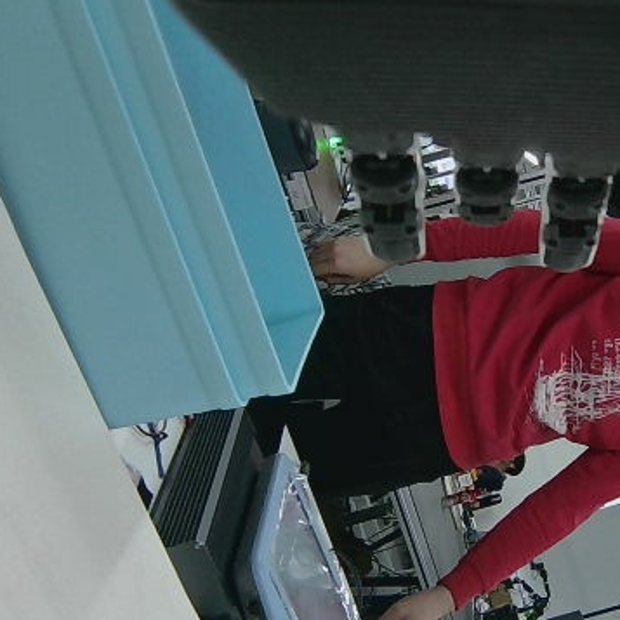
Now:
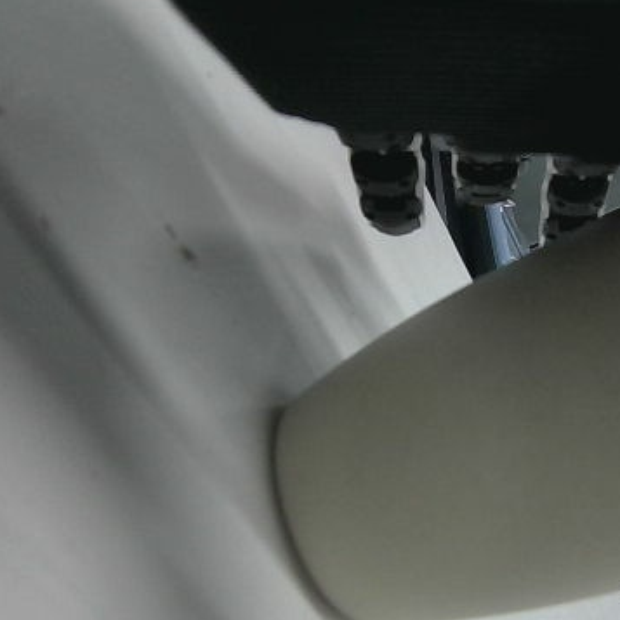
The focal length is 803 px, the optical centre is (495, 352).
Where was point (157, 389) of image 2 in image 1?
out of view
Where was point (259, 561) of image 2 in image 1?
out of view
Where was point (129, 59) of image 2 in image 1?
out of view
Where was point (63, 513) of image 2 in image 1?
out of view
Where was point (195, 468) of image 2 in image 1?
out of view
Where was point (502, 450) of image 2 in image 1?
out of view
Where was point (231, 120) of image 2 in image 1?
out of view
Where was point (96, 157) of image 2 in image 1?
out of view
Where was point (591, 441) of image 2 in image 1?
out of view
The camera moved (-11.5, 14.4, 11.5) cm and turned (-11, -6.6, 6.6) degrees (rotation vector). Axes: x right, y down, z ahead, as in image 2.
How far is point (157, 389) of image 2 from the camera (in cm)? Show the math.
In image 1: out of view, so can't triangulate
Estimated depth ≈ 12.5 cm
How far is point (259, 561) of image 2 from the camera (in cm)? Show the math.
In image 1: out of view, so can't triangulate
Estimated depth ≈ 13.5 cm
